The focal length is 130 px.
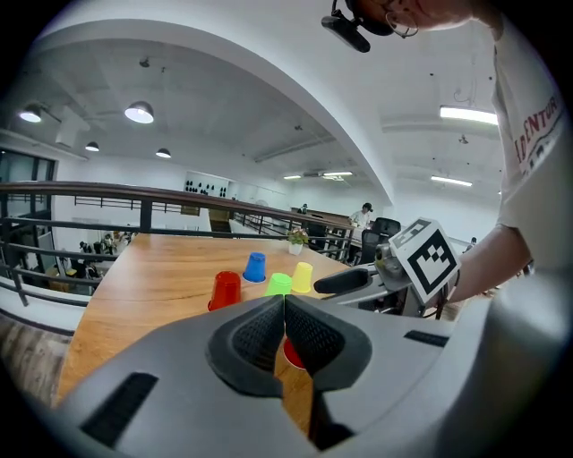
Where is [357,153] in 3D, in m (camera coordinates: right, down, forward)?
(1.119, -1.166, 1.730)

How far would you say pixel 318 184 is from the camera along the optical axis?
554.7 cm

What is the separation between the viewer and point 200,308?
0.227m

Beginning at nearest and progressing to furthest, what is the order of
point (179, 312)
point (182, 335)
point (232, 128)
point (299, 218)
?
point (182, 335) < point (179, 312) < point (299, 218) < point (232, 128)

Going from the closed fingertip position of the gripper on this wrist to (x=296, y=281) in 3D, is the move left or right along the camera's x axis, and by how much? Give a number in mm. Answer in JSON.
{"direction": "right", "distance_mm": 32}

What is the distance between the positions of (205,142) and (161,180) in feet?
7.177

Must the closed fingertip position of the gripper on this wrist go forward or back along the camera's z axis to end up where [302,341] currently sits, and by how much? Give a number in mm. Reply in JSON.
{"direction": "back", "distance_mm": 37}

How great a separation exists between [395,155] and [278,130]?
3.415 meters

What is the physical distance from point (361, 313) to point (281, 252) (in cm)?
66.9

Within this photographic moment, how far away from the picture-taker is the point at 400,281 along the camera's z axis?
0.117m

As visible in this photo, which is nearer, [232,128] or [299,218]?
[299,218]

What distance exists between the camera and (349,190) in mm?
4960

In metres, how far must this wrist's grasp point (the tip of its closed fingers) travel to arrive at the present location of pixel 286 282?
0.182

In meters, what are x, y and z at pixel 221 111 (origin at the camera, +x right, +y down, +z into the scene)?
(-1.582, -3.060, 2.614)

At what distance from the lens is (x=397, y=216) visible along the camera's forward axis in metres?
3.939

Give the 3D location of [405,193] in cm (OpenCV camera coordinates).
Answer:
(428.3, -130.2, 373.4)

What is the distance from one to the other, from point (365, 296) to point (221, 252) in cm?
53.5

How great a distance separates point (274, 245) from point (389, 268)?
72.9cm

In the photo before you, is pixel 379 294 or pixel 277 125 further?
pixel 277 125

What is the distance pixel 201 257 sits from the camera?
44.7 centimetres

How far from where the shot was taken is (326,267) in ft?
2.081

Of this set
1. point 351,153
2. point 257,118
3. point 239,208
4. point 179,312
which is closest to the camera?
point 179,312

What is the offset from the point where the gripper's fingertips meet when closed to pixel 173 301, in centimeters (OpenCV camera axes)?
(-23.7, 9.3, 10.6)

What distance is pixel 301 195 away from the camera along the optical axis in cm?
579.6

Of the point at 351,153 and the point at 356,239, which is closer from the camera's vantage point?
the point at 351,153

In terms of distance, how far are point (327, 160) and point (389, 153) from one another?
2107 millimetres

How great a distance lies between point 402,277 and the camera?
117 millimetres
